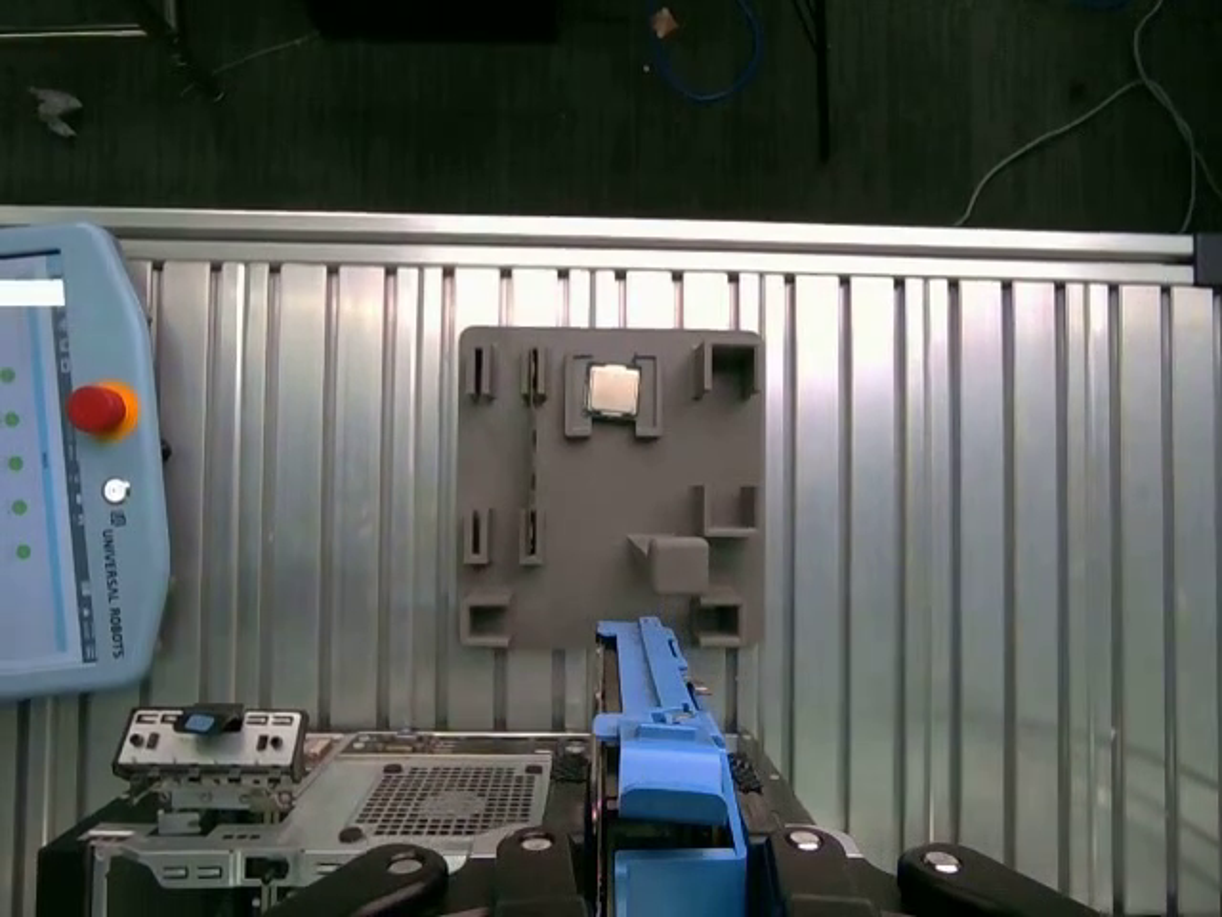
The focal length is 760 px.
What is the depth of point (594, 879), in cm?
12.7
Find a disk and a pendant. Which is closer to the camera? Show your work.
Disk: pixel (657, 736), depth ~ 14.0 cm
Pendant: pixel (75, 459), depth ~ 46.7 cm
Depths: 14.0 < 46.7
Closer to the camera: disk
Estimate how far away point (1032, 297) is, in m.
0.54
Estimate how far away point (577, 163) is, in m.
1.36
